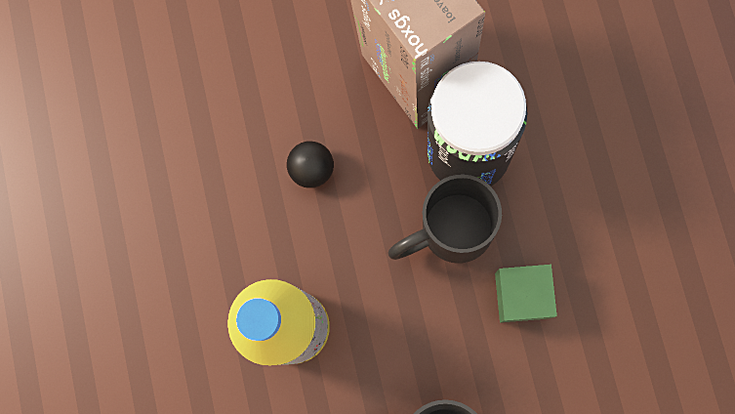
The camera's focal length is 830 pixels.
- For the bottle located at (x=277, y=323) and the ball located at (x=309, y=164), whose distance to the camera is larger?
- the ball
- Please report the distance between the lens and the box located at (x=415, y=30).
- 60.7 cm
- What depth does the camera see point (x=631, y=254) at?
- 74.9 cm
- What distance separates the box located at (x=415, y=30) from the ball located at (x=309, y=164)?
- 18.3 cm
- Taking point (x=422, y=78) as the closer one, how much farther is point (x=648, y=3)?
- 13.8 cm
- I'd like to know the distance between point (x=631, y=254) and the bottle located at (x=277, y=323).
- 34.2 cm
- Now find how far point (x=183, y=265) is from point (x=116, y=173).
- 11.0 cm
